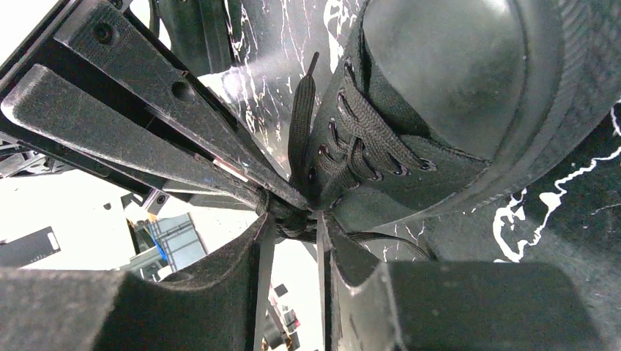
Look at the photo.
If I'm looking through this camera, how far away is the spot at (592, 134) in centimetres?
10.0 cm

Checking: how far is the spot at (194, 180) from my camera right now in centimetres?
13.9 cm

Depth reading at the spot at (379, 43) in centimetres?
10.0 cm

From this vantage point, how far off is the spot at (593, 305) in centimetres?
12.3 cm

